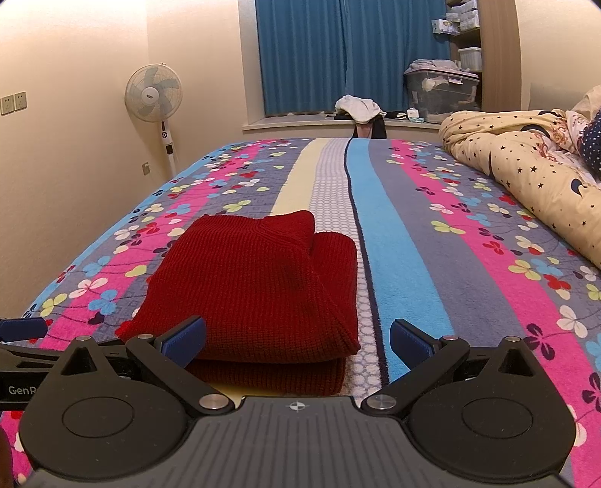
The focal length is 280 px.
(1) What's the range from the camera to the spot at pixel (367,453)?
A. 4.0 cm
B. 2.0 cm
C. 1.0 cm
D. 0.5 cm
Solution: A
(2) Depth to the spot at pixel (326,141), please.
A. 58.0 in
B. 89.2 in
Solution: A
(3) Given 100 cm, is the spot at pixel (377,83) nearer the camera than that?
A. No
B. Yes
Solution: A
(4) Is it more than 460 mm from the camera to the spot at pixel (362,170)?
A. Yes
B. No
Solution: A
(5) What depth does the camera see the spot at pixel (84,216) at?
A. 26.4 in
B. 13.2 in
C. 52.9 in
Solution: C
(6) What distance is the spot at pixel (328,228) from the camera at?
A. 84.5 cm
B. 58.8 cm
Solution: B
